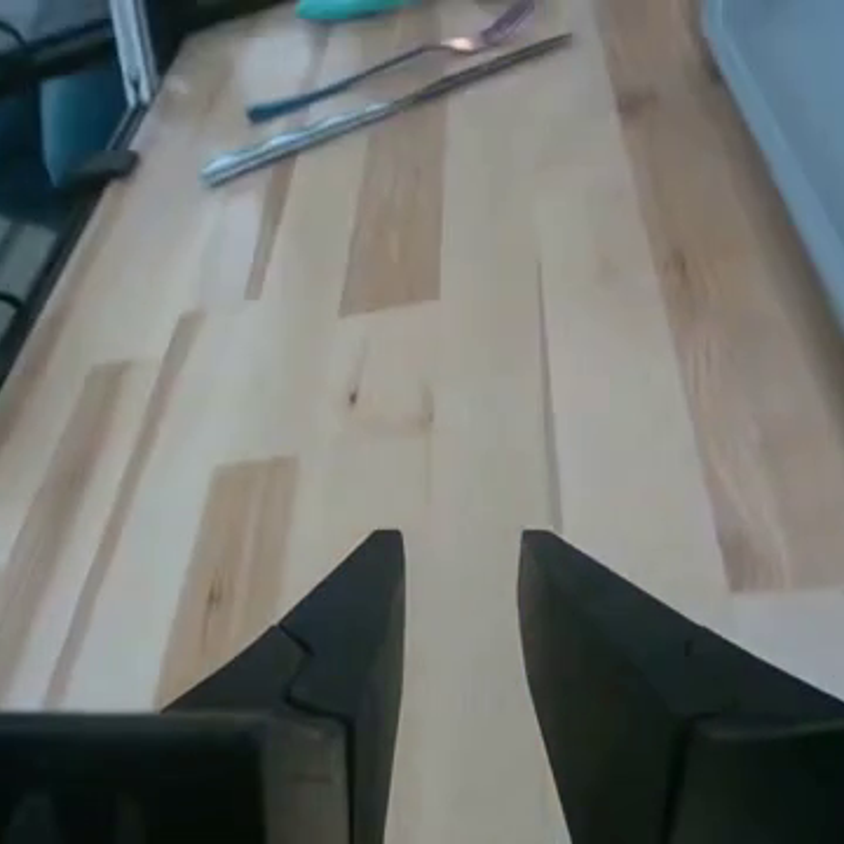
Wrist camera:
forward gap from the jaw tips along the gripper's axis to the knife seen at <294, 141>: 37.9 cm
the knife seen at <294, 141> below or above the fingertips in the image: Above
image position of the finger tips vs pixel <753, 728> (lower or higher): Higher
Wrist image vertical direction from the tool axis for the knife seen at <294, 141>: Up
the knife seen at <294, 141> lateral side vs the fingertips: Left
